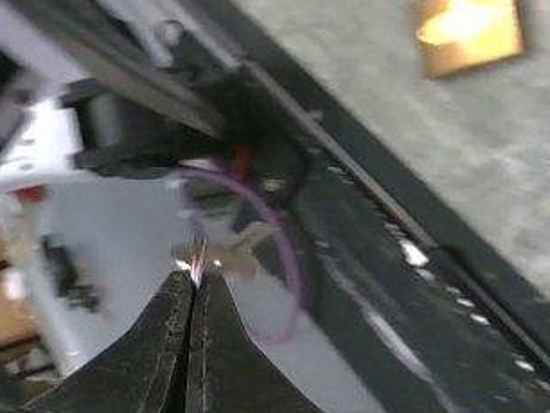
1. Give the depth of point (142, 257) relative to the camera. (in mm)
Depth: 773 mm.
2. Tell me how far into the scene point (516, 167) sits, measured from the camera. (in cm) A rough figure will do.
Approximately 43 cm.
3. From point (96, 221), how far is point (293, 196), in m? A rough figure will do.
It's about 0.36 m.
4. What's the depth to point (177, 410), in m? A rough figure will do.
Estimated at 0.08 m.
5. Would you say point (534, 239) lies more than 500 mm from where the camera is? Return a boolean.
false
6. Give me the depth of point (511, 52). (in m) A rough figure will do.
I'd estimate 0.40 m.
